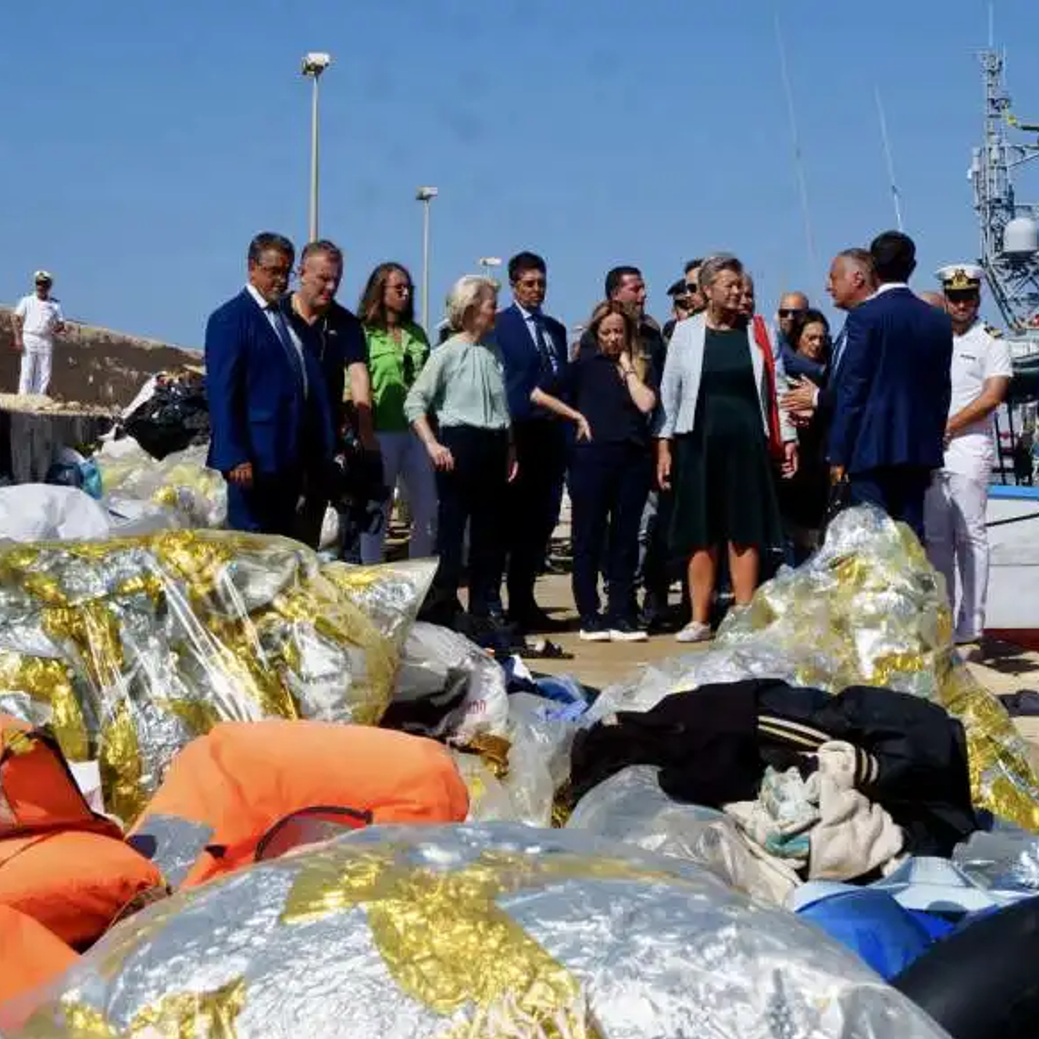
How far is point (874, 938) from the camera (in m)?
2.934
